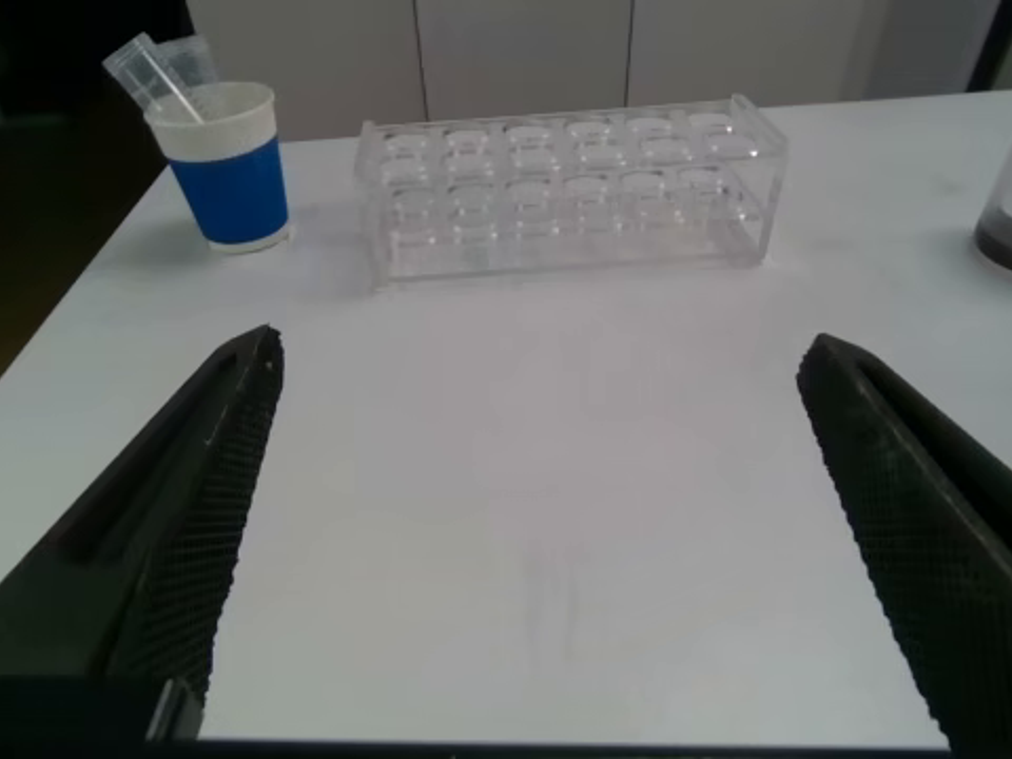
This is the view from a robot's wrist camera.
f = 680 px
the blue-and-white paper cup tip-to-tip length (millimeters): 107
the blue-and-white paper cup distance from viewpoint (millimeters): 405
breadth of the blue-and-white paper cup (millimeters): 62
